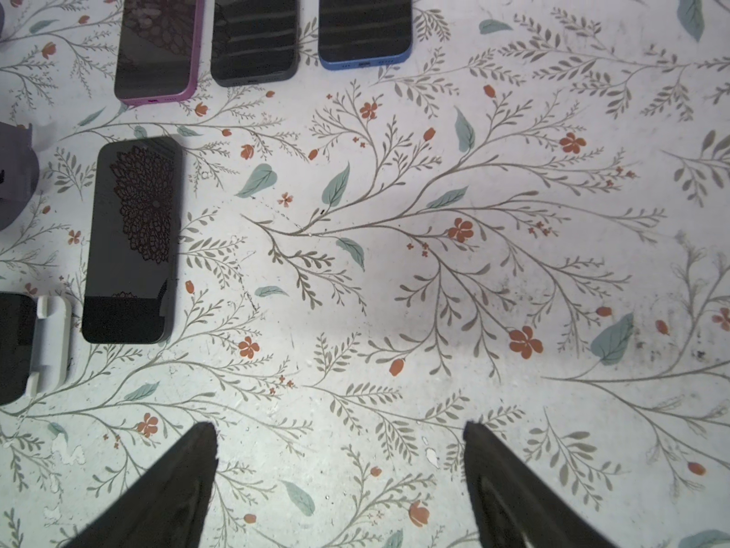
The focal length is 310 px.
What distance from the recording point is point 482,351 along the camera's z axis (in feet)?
0.656

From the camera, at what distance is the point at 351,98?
8.93 inches

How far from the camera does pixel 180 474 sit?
73 millimetres

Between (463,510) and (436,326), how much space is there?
0.101 metres

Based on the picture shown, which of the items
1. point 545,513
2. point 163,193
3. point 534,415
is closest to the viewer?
point 545,513

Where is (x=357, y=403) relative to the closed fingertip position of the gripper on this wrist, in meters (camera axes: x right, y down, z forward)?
(0.003, 0.030, 0.105)

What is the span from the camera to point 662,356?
0.194 metres

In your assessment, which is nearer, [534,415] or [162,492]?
[162,492]

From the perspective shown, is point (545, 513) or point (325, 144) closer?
point (545, 513)

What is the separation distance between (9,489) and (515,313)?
375 mm

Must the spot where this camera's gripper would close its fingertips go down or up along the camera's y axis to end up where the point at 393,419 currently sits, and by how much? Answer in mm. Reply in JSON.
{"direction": "down", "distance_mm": 38}

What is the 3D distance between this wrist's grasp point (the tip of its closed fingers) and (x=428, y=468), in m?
0.126

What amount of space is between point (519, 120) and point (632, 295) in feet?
0.409

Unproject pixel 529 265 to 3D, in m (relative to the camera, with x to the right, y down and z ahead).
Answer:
(0.104, -0.006, 0.205)

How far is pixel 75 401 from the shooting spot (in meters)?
0.212

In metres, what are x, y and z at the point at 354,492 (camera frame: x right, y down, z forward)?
(-0.008, 0.127, 0.194)

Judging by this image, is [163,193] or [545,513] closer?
[545,513]

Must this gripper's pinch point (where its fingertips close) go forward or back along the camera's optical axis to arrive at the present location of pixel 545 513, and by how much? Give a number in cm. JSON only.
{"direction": "back", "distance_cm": 3.0}

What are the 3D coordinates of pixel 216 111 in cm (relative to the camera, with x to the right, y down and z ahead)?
(-11.9, -12.2, 23.4)

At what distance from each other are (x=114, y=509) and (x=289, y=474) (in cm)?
15.8

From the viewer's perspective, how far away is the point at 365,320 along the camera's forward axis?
20.6 cm

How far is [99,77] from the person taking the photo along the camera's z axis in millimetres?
246

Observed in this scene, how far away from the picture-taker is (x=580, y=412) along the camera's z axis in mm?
193

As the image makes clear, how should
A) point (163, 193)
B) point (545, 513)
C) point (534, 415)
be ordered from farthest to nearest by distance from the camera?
point (163, 193)
point (534, 415)
point (545, 513)

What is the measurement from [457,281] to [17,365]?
307 millimetres

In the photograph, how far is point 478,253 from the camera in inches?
8.17

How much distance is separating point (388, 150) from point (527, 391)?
171 mm
